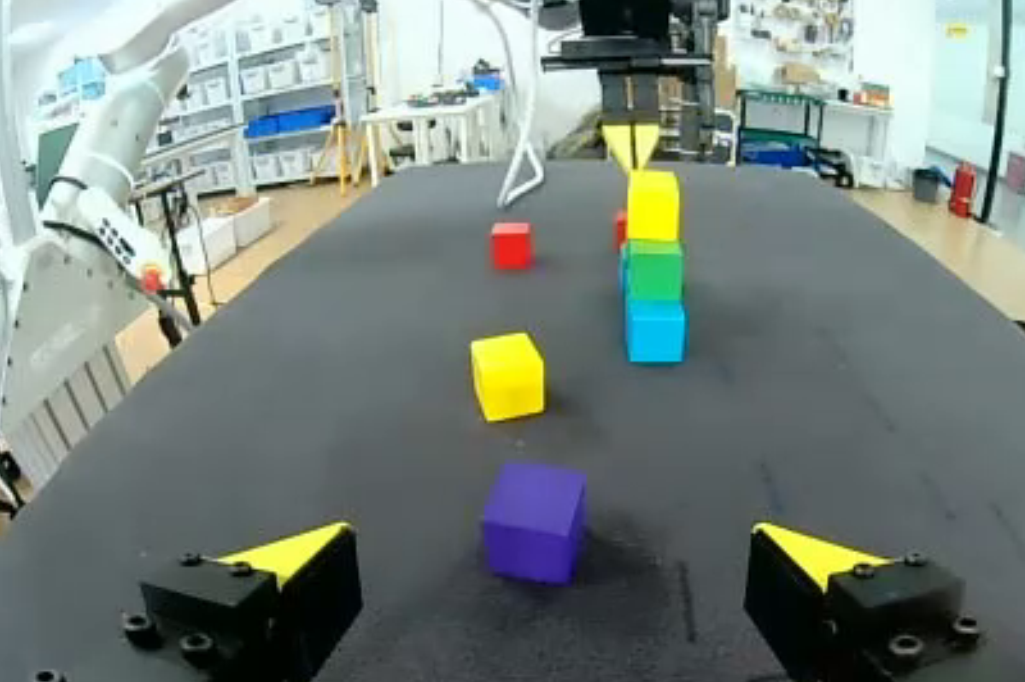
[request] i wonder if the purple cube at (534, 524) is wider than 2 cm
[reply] Yes
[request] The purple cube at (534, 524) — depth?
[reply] It's 16.7 cm away.
